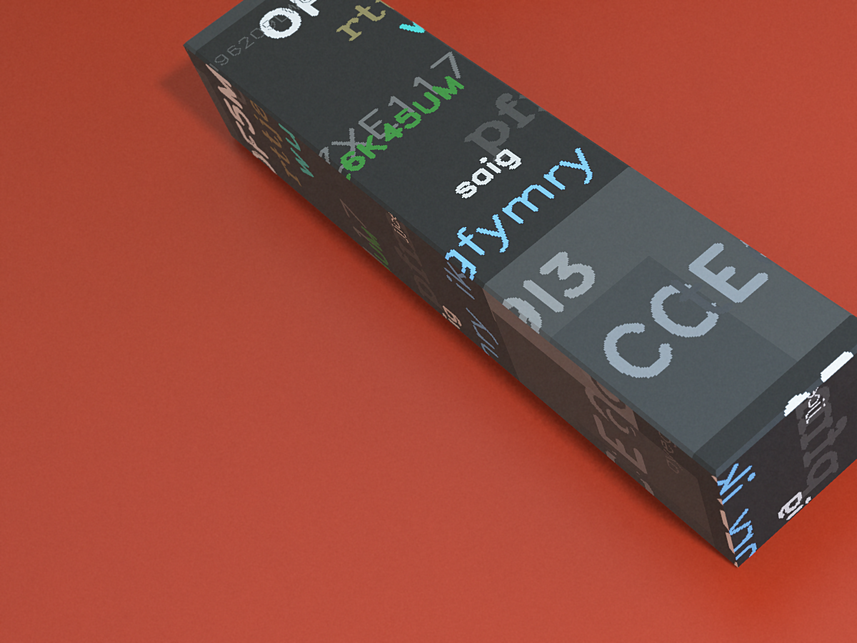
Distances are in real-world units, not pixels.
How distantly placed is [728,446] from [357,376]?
0.11 meters

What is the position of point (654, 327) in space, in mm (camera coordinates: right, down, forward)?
(43, 1, 289)

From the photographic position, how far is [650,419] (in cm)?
27.7

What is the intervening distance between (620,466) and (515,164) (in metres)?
0.07

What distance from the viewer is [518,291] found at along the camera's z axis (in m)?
0.30

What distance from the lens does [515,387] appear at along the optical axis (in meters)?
0.33

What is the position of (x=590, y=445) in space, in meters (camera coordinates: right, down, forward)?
(0.034, 0.026, 0.319)

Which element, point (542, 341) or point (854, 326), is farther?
point (542, 341)

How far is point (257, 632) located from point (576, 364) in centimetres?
8.9

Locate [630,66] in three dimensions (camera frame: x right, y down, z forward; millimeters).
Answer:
(52, -65, 385)

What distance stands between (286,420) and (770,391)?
120mm

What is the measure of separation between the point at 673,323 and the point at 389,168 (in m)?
0.08

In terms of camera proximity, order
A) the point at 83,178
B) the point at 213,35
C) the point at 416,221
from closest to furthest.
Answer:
the point at 416,221
the point at 213,35
the point at 83,178

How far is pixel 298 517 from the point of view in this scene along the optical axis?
329mm

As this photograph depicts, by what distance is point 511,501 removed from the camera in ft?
1.04

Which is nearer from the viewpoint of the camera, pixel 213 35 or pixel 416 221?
pixel 416 221

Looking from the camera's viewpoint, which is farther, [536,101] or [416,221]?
[536,101]

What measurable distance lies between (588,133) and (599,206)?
0.07 m

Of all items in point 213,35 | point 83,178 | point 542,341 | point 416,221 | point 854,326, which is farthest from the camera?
point 83,178

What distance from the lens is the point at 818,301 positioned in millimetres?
283

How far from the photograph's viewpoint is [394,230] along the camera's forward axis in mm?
335

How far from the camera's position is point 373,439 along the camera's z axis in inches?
13.23

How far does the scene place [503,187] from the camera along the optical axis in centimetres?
32.3
